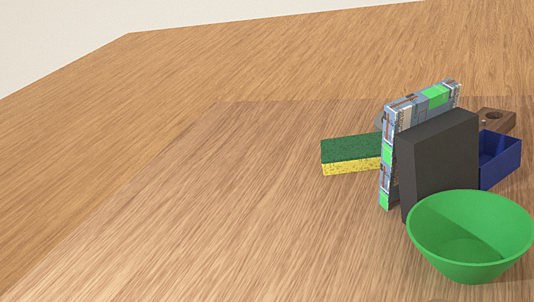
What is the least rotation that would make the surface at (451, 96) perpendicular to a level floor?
13 deg.
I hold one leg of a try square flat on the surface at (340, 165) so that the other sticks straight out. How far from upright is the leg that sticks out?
88 deg.
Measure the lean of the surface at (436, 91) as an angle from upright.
76 deg.
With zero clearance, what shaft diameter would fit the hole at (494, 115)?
26 mm.
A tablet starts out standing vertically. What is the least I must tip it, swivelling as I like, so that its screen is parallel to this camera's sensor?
28 deg.
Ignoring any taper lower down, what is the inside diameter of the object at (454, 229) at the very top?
116 mm.
